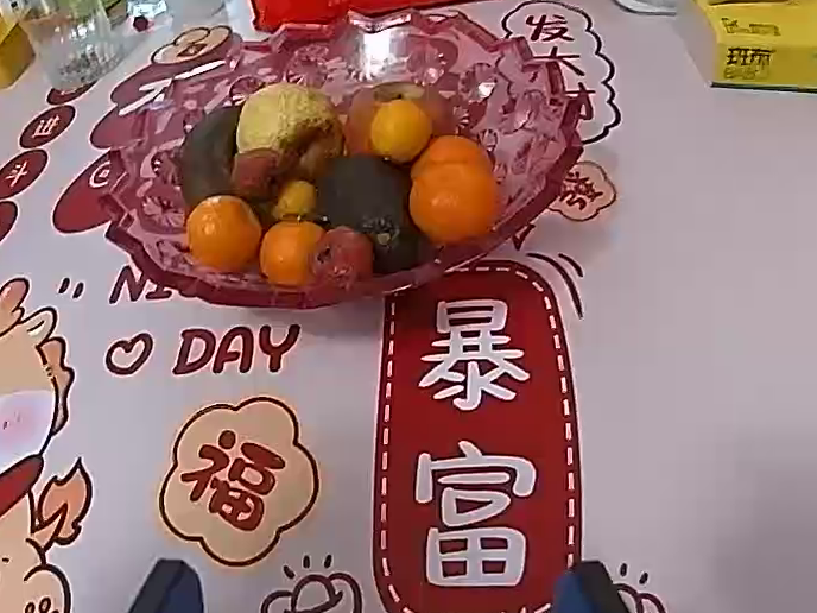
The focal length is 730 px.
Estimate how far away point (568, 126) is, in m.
0.36
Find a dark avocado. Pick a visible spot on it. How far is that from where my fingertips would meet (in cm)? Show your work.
Where the fingertips would meet: pixel (384, 583), depth ≈ 12.9 cm
Dark avocado: pixel (359, 190), depth ≈ 37.1 cm
Forward = object depth - fingertip depth = 37.1 - 12.9 = 24.2 cm
Right of the fingertips ≈ -1.1 cm
Down from the fingertips ≈ -13.8 cm
Total distance = sqrt(forward^2 + right^2 + down^2) = sqrt(24.2^2 + (-1.1)^2 + (-13.8)^2) = 27.9 cm
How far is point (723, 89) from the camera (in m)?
0.47
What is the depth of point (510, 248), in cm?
40.7
